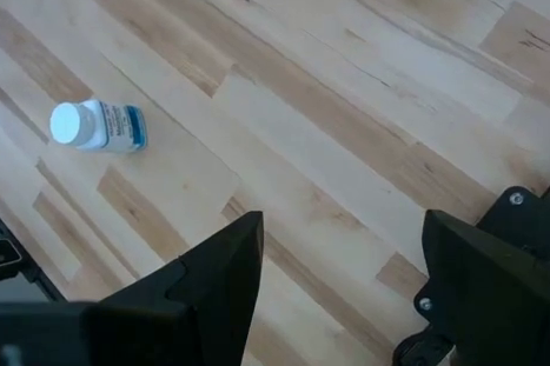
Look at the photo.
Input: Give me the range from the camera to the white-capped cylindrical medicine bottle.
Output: 14 inches
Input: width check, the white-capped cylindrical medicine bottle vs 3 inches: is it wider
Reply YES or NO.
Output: NO
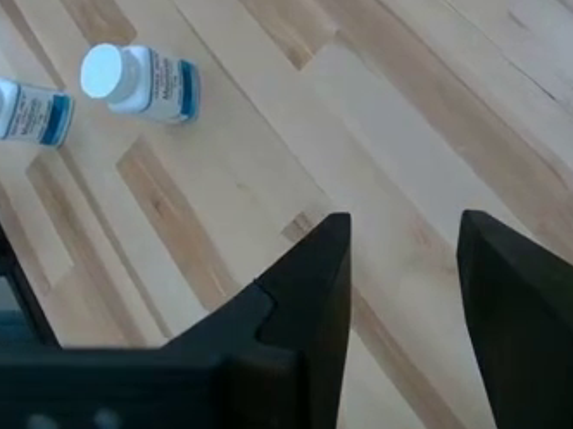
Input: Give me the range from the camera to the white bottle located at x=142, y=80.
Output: 16 inches
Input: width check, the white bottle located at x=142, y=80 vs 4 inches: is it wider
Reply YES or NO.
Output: NO
